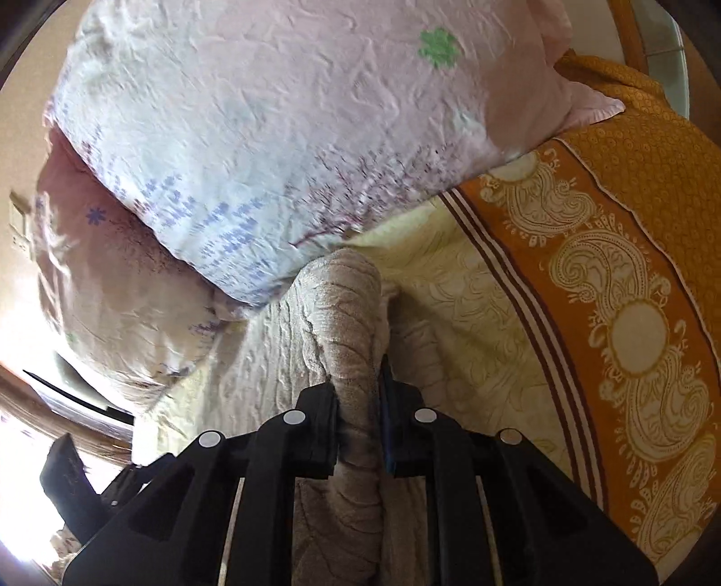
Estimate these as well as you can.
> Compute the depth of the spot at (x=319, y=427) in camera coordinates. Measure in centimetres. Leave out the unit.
7.6
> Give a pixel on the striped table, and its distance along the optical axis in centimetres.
Not in view.
